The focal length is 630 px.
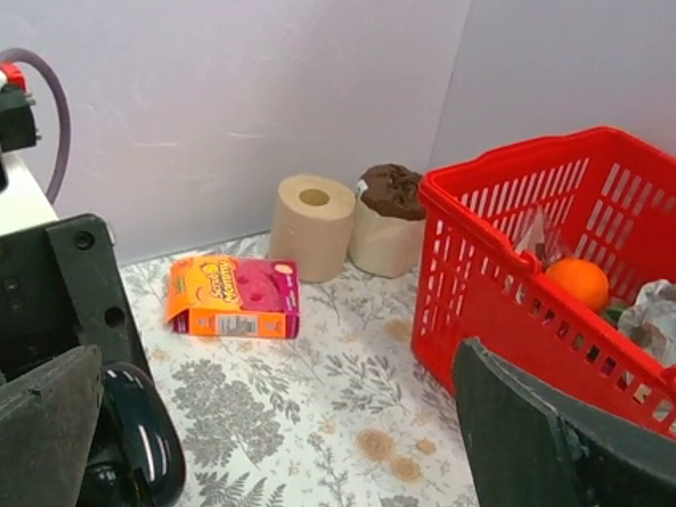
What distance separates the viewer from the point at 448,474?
649 millimetres

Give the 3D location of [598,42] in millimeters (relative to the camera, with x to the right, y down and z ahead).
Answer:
(317, -257, 802)

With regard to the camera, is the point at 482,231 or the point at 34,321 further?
the point at 482,231

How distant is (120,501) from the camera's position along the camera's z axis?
0.179 m

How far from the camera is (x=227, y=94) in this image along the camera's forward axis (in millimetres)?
819

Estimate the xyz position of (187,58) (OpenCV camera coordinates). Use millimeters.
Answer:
(-185, -238, 761)

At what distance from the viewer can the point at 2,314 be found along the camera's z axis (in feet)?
0.762

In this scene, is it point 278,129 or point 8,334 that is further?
point 278,129

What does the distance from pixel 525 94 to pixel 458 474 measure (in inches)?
21.10

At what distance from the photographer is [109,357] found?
0.732 ft

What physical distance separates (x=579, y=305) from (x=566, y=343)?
0.141 ft

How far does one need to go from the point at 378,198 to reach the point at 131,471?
668 millimetres

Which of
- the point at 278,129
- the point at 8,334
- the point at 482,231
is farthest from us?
the point at 278,129

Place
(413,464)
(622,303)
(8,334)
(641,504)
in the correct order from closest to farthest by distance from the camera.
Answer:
(641,504) < (8,334) < (413,464) < (622,303)

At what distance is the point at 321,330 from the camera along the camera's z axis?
785 mm

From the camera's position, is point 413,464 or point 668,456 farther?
point 413,464

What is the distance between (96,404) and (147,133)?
70.5cm

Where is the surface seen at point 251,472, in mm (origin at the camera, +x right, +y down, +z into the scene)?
(-87, 219, 613)

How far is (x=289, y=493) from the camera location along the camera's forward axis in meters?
0.601

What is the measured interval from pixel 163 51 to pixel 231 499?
0.513 meters

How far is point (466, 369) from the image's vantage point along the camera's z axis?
14.2 cm

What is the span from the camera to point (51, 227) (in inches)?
9.15

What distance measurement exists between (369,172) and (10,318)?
0.665 metres
